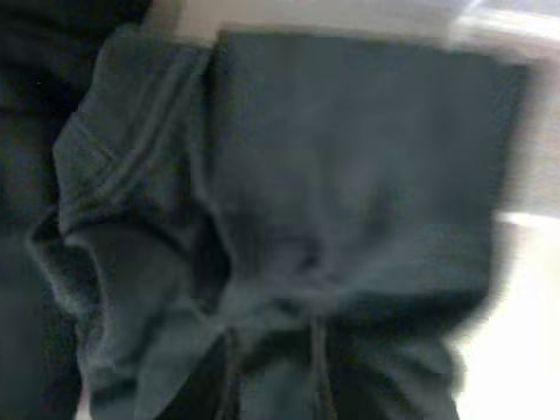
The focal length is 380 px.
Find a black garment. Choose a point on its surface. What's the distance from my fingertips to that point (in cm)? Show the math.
Where the fingertips would meet: at (260, 347), depth: about 9.5 cm
Black garment: at (260, 239), depth: about 13.5 cm
Ahead = object depth - fingertip depth = 13.5 - 9.5 = 4.0 cm
Right of the fingertips: about 0.0 cm
Down from the fingertips: about -2.4 cm
Distance = sqrt(ahead^2 + right^2 + down^2) = sqrt(4.0^2 + 0.0^2 + (-2.4)^2) = 4.7 cm
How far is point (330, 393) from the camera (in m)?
0.061
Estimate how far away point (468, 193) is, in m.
0.134
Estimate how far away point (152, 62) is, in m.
0.137
